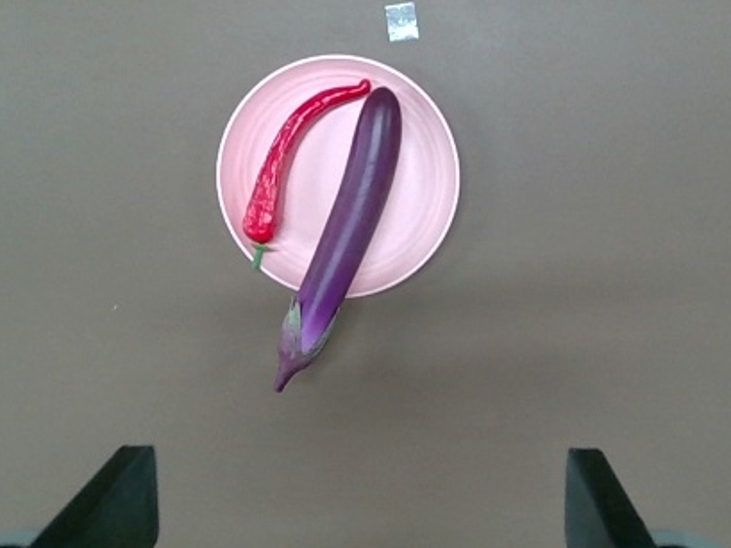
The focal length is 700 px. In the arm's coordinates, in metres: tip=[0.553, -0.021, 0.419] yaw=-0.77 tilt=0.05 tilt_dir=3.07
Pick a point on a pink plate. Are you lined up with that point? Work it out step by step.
Pink plate: at (415, 222)
Spot straight below the gripper: (416, 216)
Error right in the picture: about -0.001 m
Error up in the picture: about -0.005 m
Picture right, in the arm's axes = (cos(yaw), sin(yaw)) = (cos(-0.77), sin(-0.77)) = (0.718, -0.696)
Picture up, in the arm's axes = (-sin(yaw), cos(yaw)) = (0.696, 0.718)
Move = error right * picture right + error up * picture up = -0.001 * (0.718, -0.696) + (-0.005) * (0.696, 0.718) = (-0.004, -0.003) m
Target = tip + move = (0.553, -0.021) + (-0.004, -0.003) = (0.549, -0.024) m
Length of the move = sqrt((-0.004)^2 + (-0.003)^2) = 0.005 m
Lined up (within 0.02 m)? 0.005 < 0.02, so yes
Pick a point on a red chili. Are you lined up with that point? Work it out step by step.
Red chili: at (261, 216)
Spot straight below the gripper: (416, 216)
Error right in the picture: about -0.124 m
Error up in the picture: about 0.003 m
Picture right, in the arm's axes = (cos(yaw), sin(yaw)) = (cos(-0.77), sin(-0.77)) = (0.718, -0.696)
Picture up, in the arm's axes = (-sin(yaw), cos(yaw)) = (0.696, 0.718)
Move = error right * picture right + error up * picture up = -0.124 * (0.718, -0.696) + 0.003 * (0.696, 0.718) = (-0.087, 0.088) m
Target = tip + move = (0.553, -0.021) + (-0.087, 0.088) = (0.466, 0.067) m
Length of the move = sqrt((-0.087)^2 + 0.088^2) = 0.124 m
Lined up (within 0.02 m)? 0.124 >= 0.02, so no
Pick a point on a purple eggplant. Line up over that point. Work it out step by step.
Purple eggplant: at (376, 145)
Spot straight below the gripper: (416, 216)
Error right in the picture: about -0.030 m
Error up in the picture: about 0.060 m
Picture right, in the arm's axes = (cos(yaw), sin(yaw)) = (cos(-0.77), sin(-0.77)) = (0.718, -0.696)
Picture up, in the arm's axes = (-sin(yaw), cos(yaw)) = (0.696, 0.718)
Move = error right * picture right + error up * picture up = -0.030 * (0.718, -0.696) + 0.060 * (0.696, 0.718) = (0.020, 0.064) m
Target = tip + move = (0.553, -0.021) + (0.020, 0.064) = (0.573, 0.043) m
Length of the move = sqrt(0.020^2 + 0.064^2) = 0.067 m
Lined up already (within 0.02 m)? 0.067 >= 0.02, so no
